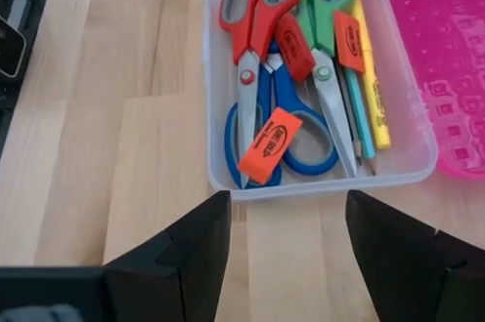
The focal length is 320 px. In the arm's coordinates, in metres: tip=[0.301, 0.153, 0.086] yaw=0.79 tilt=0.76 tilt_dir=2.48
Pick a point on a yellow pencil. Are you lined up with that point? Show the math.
Yellow pencil: pixel (370, 78)
Where the gripper would land if lowered vertically: (291, 237)
Offset right in the image ≈ 0.060 m
Offset up in the image ≈ 0.109 m
Image right, in the arm's axes = (cos(yaw), sin(yaw)) = (cos(0.79), sin(0.79)) = (0.704, 0.710)
Image up, in the arm's axes = (-sin(yaw), cos(yaw)) = (-0.710, 0.704)
Move = offset right · image right + offset up · image up = 0.060 · (0.704, 0.710) + 0.109 · (-0.710, 0.704) = (-0.035, 0.119) m
Goal = tip + move = (0.301, 0.153) + (-0.035, 0.119) = (0.266, 0.272) m
Length of the move = √((-0.035)² + 0.119²) = 0.124 m
Lined up (within 0.02 m)? 0.124 ≥ 0.02, so no
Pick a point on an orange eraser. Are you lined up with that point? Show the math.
Orange eraser: pixel (272, 140)
Where the gripper would land if lowered vertically: (291, 237)
Offset right in the image ≈ -0.009 m
Offset up in the image ≈ 0.056 m
Image right, in the arm's axes = (cos(yaw), sin(yaw)) = (cos(0.79), sin(0.79)) = (0.704, 0.710)
Image up, in the arm's axes = (-sin(yaw), cos(yaw)) = (-0.710, 0.704)
Move = offset right · image right + offset up · image up = -0.009 · (0.704, 0.710) + 0.056 · (-0.710, 0.704) = (-0.046, 0.033) m
Goal = tip + move = (0.301, 0.153) + (-0.046, 0.033) = (0.255, 0.186) m
Length of the move = √((-0.046)² + 0.033²) = 0.057 m
Lined up (within 0.02 m)? 0.057 ≥ 0.02, so no
